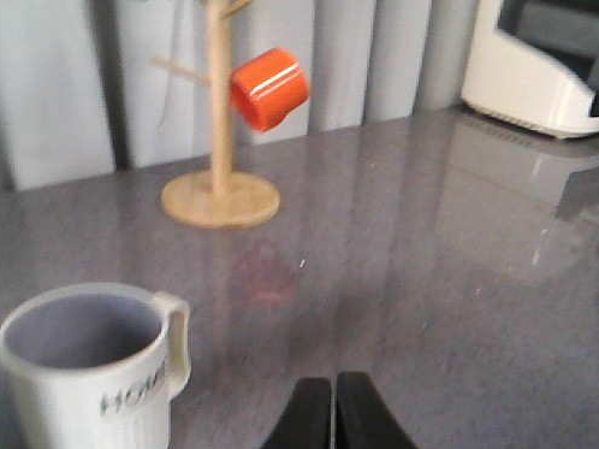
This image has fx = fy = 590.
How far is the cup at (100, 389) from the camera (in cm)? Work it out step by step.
Physical span ≈ 9.7 cm
Opposite edges: (11, 392), (183, 388)
Span in the image = √((183 - 11)² + (392 - 388)²) = 172 px
Distance from the camera = focal length × physical span / span in the image = 590 × 9.7 / 172 = 33.3 cm
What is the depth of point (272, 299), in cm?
52.3
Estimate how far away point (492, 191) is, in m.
0.769
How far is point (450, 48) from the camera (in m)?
1.065
